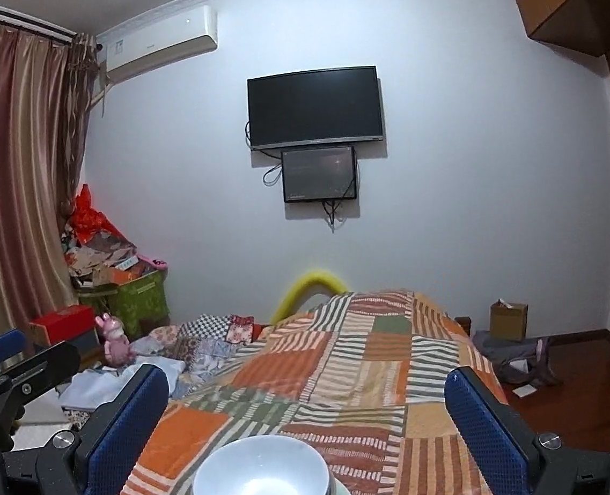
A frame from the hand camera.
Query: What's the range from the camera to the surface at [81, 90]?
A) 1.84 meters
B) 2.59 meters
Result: A)
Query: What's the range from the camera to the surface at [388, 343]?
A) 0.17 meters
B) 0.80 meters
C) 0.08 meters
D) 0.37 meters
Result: B)
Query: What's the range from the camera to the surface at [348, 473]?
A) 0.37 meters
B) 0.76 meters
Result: A)
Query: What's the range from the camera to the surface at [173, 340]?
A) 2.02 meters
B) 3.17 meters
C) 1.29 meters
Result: C)
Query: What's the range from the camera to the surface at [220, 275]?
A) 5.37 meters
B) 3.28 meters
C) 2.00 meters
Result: C)
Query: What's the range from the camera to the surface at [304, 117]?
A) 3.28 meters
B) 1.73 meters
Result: B)
